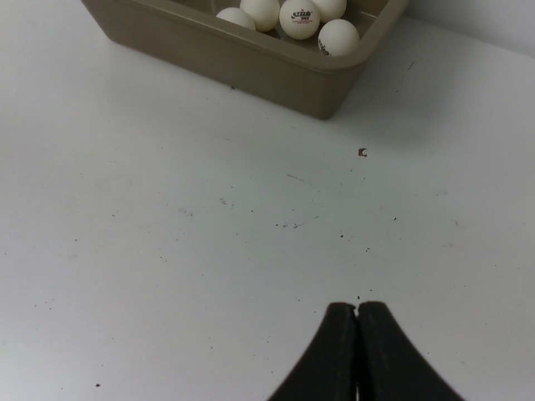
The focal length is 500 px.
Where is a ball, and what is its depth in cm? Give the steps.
Pixel: (299, 17)
Edge pixels: (279, 20), (319, 20)
Span in the image = 319 - 279 = 40 px
Real span ~ 3.9 cm
Depth = focal length * real span / span in the image = 500 * 3.9 / 40 = 48.8 cm
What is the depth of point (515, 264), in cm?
39.0
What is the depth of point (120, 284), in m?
0.354
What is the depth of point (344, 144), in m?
0.444
